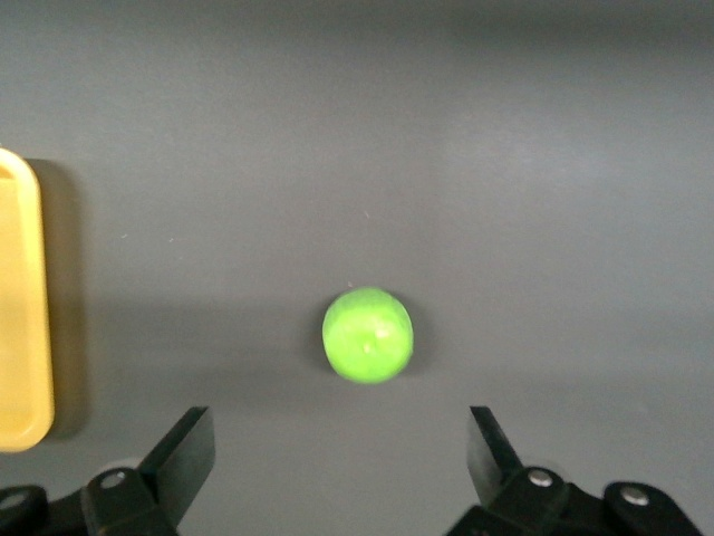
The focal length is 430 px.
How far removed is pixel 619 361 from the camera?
0.39m

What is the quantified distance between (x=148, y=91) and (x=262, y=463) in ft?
1.16

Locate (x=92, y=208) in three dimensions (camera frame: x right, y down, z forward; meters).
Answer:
(-0.238, -0.055, 0.380)

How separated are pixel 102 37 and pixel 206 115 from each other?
0.11 meters

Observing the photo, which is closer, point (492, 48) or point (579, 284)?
point (492, 48)

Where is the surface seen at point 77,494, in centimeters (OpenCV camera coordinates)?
(-7.3, 5.8, 11.1)

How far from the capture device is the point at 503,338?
389 millimetres

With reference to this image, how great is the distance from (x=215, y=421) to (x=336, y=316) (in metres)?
0.17

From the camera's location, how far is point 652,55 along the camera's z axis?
0.35 meters

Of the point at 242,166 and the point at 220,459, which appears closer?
the point at 242,166

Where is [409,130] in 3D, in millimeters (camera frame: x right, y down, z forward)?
(42, -118, 365)

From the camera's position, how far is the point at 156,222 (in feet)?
1.25

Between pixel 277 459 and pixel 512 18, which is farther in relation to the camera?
pixel 277 459

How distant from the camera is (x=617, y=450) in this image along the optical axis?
0.40m

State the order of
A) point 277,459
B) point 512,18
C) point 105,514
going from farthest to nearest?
point 277,459, point 512,18, point 105,514

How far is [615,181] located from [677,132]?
0.210 feet

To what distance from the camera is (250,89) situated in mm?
363

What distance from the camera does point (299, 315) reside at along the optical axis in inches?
15.35

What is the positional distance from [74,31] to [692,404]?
63.7 centimetres

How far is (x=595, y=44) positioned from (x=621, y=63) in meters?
0.03

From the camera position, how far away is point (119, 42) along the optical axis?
0.36 metres

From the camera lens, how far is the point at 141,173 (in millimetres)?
375

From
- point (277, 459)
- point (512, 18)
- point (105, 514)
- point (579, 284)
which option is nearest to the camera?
point (105, 514)
